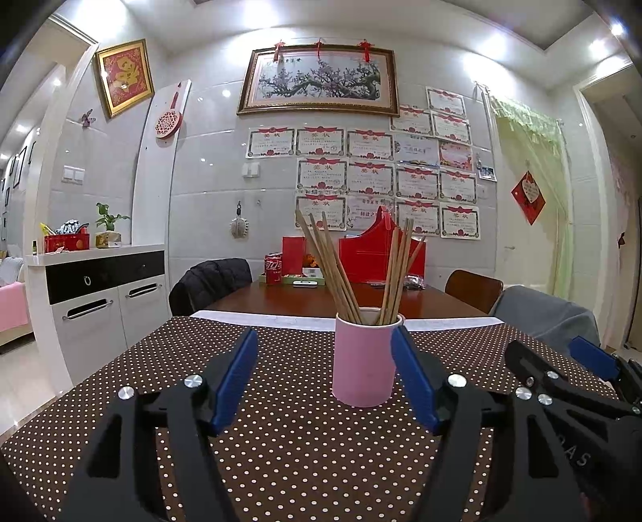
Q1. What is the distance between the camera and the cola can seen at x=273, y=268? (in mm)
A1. Around 951 mm

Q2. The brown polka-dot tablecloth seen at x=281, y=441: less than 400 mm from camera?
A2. Yes

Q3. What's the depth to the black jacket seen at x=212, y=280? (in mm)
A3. Around 781 mm

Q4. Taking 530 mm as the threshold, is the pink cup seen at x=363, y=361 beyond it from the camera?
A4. No

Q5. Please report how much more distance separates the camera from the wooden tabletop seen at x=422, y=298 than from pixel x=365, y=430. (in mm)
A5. Around 560 mm

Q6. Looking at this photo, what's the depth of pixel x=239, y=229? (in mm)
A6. Around 1194 mm

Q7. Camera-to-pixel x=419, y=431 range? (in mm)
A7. Around 197 mm

